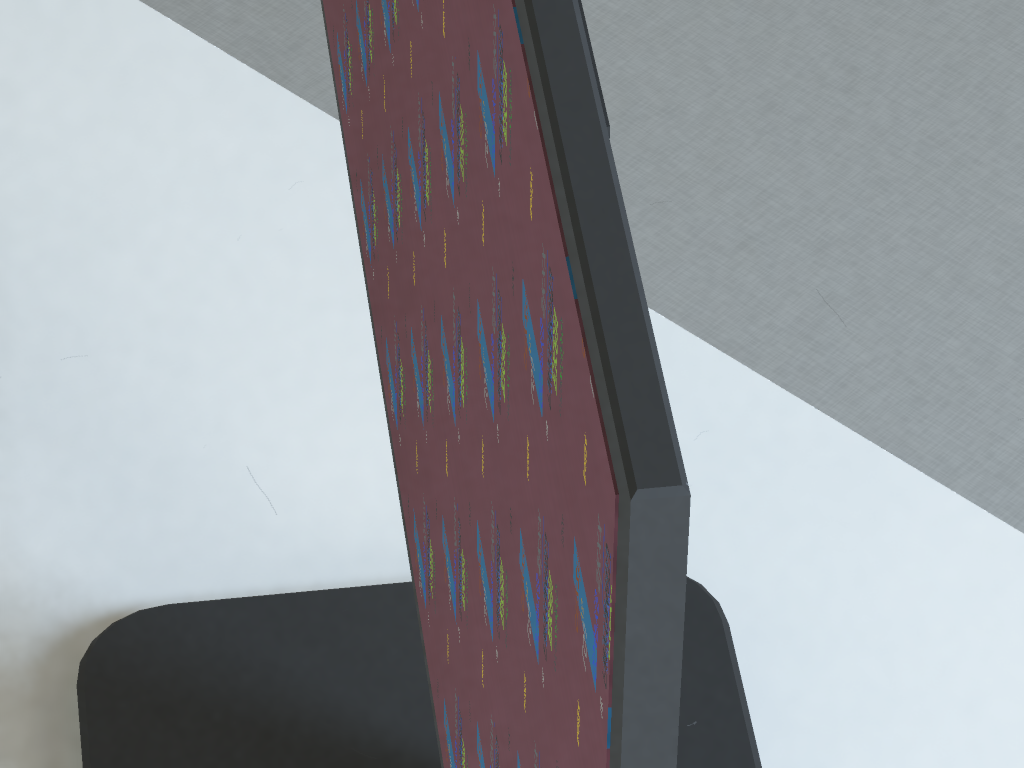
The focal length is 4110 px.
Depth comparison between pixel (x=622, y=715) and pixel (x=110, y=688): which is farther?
pixel (x=110, y=688)
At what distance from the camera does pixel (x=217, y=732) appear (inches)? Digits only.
41.0
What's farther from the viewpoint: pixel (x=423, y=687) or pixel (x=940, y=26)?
pixel (x=940, y=26)
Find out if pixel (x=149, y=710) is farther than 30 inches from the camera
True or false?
true
